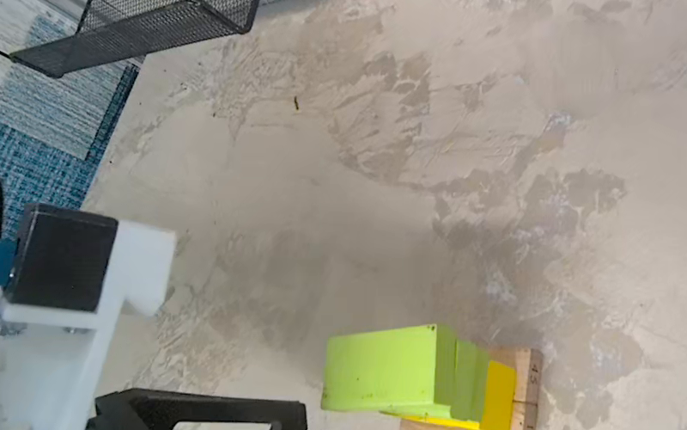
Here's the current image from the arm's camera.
true distance the spot at (x=428, y=164) to the spot at (x=307, y=22) = 238 mm
farther from camera (the spot at (x=100, y=317) vs the spot at (x=307, y=22)) = The spot at (x=307, y=22)
the spot at (x=264, y=6) z-depth = 637 mm
depth reading for the spot at (x=428, y=164) = 397 mm
viewer distance to the spot at (x=207, y=371) = 483 mm
the spot at (x=404, y=238)/the spot at (x=273, y=284) farther from lens = The spot at (x=273, y=284)
